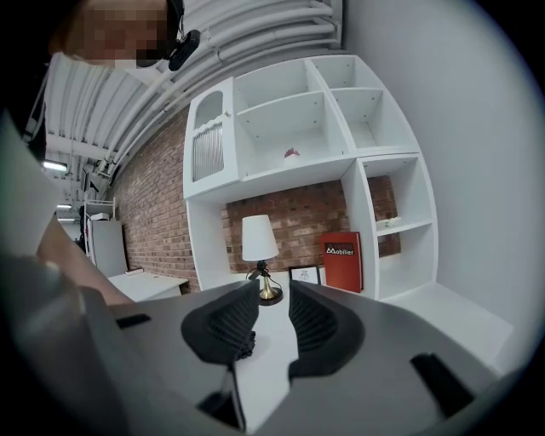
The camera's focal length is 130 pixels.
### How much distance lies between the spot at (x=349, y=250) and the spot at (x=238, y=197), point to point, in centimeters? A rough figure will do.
Looks like 59 cm.

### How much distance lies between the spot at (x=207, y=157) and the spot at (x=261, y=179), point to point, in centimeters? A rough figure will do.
Looks like 27 cm.

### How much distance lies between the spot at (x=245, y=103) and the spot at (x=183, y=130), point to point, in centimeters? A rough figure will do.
Looks like 87 cm.

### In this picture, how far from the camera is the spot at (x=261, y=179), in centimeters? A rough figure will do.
Somewhere near 47 cm.

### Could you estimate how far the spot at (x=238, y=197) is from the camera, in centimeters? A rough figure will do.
Looks like 68 cm.

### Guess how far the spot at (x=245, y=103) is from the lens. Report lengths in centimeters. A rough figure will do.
About 63 cm from the camera.

